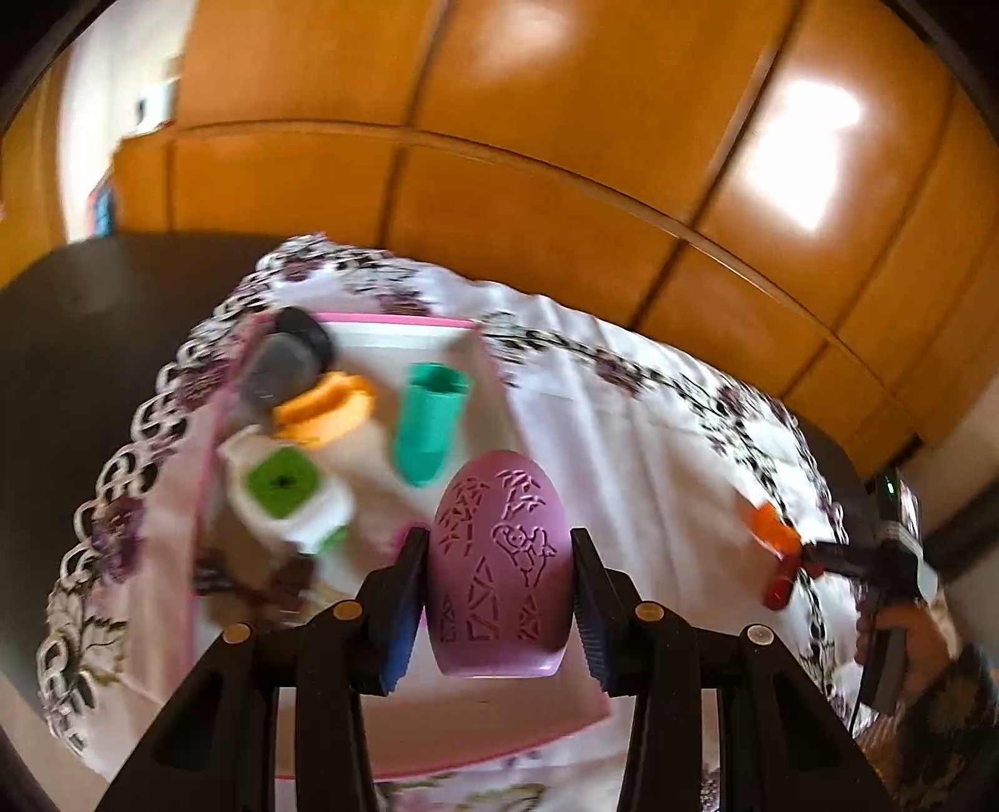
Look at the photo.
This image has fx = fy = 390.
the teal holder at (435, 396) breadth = 3 cm
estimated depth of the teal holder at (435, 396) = 21 cm
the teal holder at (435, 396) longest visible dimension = 7 cm
